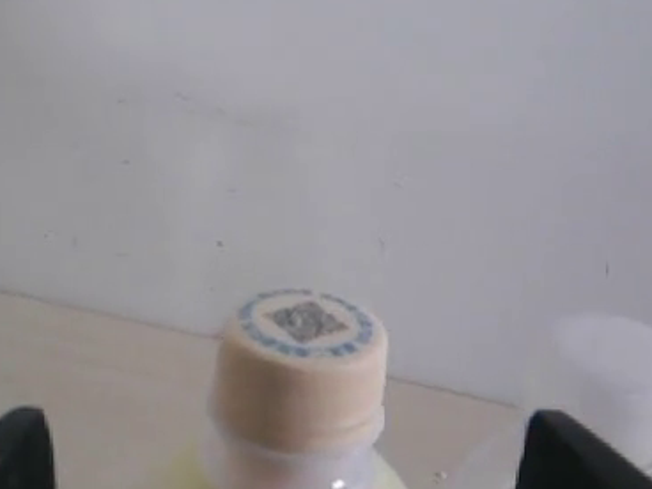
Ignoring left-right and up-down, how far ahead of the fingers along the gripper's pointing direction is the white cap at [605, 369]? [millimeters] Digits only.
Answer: 350
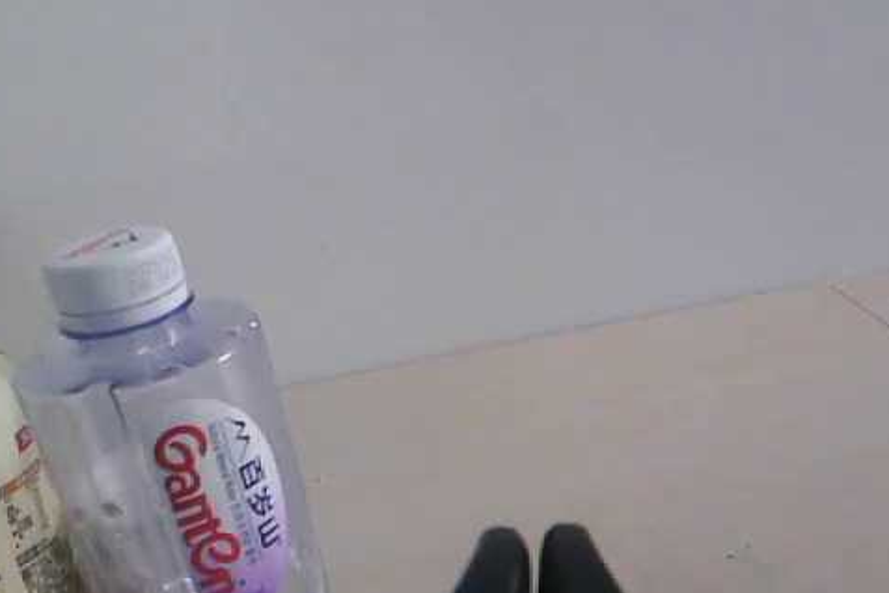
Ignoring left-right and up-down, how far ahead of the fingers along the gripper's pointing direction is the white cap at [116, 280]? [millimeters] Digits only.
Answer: 116
